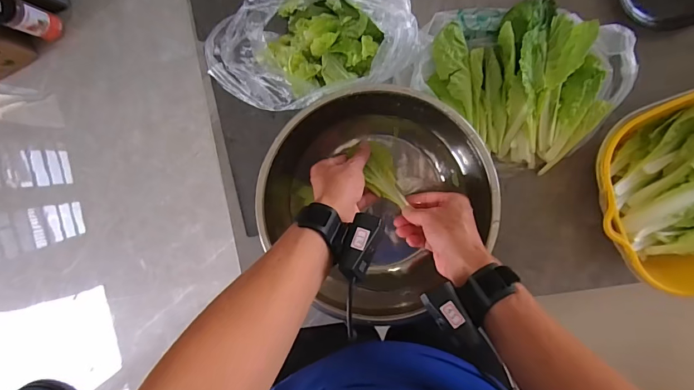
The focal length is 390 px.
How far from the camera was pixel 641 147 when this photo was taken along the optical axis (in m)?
0.494

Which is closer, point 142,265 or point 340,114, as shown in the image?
point 340,114

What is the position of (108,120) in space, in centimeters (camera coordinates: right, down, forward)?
(-85.2, -26.6, 137.6)

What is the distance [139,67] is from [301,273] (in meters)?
1.237

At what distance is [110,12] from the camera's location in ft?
4.526

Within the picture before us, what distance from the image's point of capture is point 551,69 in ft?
1.638

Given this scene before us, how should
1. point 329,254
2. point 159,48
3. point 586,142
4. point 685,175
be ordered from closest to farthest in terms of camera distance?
point 329,254 < point 685,175 < point 586,142 < point 159,48

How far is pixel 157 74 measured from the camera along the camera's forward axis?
1325 mm

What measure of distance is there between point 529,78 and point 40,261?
5.481 feet

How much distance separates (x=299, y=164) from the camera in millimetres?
556

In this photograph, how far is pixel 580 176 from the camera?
542 mm

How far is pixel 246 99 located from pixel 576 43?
0.440m

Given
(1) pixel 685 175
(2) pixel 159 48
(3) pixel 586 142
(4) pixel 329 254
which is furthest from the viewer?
(2) pixel 159 48

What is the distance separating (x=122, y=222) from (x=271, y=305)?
1.315 meters

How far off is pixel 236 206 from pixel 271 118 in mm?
147

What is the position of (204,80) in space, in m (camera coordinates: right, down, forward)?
(-0.216, -0.174, 0.583)

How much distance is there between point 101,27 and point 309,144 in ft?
4.318

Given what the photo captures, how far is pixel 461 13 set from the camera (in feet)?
1.699

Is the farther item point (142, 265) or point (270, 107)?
point (142, 265)

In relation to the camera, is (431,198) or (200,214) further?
(200,214)

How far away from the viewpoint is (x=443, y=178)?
1.806 ft

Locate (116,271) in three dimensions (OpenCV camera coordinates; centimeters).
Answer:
(-84.7, 28.1, 143.9)

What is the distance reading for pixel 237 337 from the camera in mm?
316
